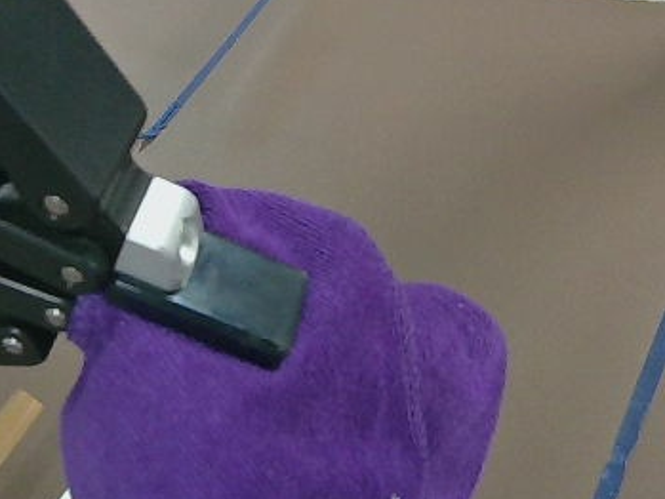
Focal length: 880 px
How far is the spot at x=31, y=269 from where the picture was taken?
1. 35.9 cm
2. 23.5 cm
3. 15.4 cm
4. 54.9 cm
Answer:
3
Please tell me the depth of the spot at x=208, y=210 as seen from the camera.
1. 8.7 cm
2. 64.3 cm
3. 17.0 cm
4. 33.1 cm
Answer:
3
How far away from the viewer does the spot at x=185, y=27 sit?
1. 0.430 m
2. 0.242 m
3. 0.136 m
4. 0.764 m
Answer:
4
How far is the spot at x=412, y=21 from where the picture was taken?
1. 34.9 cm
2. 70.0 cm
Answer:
2
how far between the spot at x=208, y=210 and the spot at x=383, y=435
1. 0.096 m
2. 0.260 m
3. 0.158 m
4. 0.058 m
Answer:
4
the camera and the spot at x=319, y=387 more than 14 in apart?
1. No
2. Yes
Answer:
1
